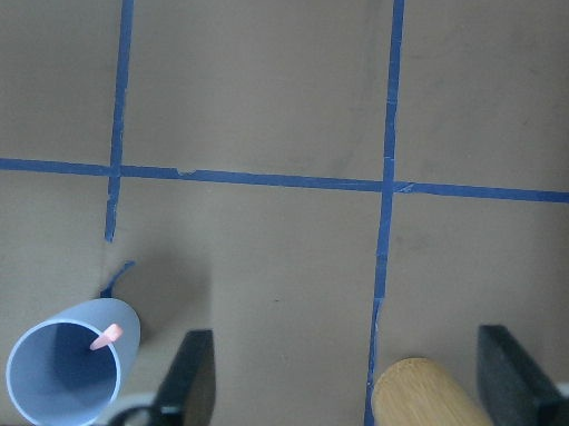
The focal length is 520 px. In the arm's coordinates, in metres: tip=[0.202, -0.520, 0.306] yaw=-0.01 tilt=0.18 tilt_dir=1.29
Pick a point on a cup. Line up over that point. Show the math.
Cup: at (61, 382)
Going straight down, the gripper lands at: (304, 243)
Gap right in the image ≈ -0.196 m
Gap up in the image ≈ -0.098 m
Image right, in the arm's axes = (cos(yaw), sin(yaw)) = (cos(-0.01), sin(-0.01)) = (1.000, -0.010)
Image up, in the arm's axes = (-sin(yaw), cos(yaw)) = (0.010, 1.000)
Move = gap right * image right + gap up * image up = -0.196 * (1.000, -0.010) + (-0.098) * (0.010, 1.000) = (-0.197, -0.096) m
New position = tip + move = (0.202, -0.520) + (-0.197, -0.096) = (0.005, -0.616) m
Distance to move = sqrt((-0.197)^2 + (-0.096)^2) = 0.219 m
Lined up before moving (within 0.02 m)? 0.219 >= 0.02, so no
